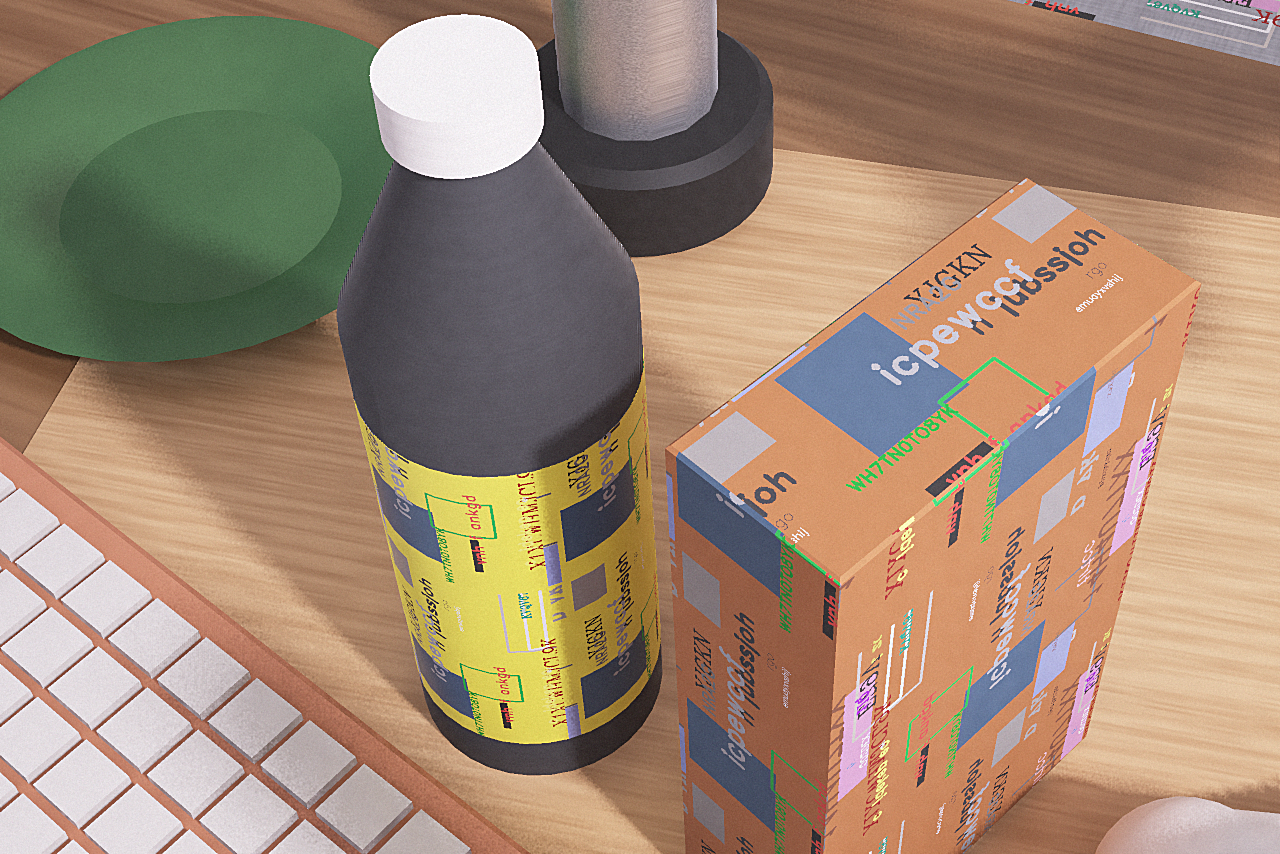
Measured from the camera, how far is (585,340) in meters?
0.368

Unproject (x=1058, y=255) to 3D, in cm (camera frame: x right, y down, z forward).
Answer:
(7.7, -3.2, 35.5)

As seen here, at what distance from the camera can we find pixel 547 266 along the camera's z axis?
1.178ft

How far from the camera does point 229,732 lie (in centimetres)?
46.1

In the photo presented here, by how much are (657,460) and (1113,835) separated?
0.171 meters

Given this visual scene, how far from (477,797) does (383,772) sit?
0.082ft

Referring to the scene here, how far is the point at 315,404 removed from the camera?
0.551 metres

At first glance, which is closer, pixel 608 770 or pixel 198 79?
pixel 608 770

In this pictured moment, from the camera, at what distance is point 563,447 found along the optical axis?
1.247 feet

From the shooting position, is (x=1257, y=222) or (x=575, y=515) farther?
(x=1257, y=222)

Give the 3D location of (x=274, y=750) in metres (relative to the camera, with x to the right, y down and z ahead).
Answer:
(-0.088, 0.078, 0.461)

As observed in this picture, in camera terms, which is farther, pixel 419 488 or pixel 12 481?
pixel 12 481

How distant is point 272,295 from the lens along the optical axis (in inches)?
22.29

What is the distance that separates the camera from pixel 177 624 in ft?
1.582

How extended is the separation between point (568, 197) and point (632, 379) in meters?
0.043

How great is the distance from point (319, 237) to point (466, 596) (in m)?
0.209

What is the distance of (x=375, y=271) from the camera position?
36.5cm

